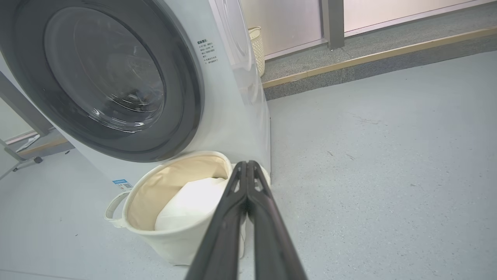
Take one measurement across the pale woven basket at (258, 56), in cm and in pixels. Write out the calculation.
True span ≈ 25.1 cm
Edges: (254, 27), (262, 75)
Apparent span = sqrt((262 - 254)^2 + (75 - 27)^2) = 49 px
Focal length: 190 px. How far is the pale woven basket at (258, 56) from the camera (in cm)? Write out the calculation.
Distance = focal length * true span / apparent span = 190 * 25.1 / 49 = 97.3 cm
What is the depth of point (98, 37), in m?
0.431
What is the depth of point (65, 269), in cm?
66.5
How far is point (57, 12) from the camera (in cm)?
38.9
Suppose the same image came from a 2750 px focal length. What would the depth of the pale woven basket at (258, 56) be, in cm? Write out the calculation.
Distance = focal length * true span / apparent span = 2750 * 25.1 / 49 = 1408.7 cm
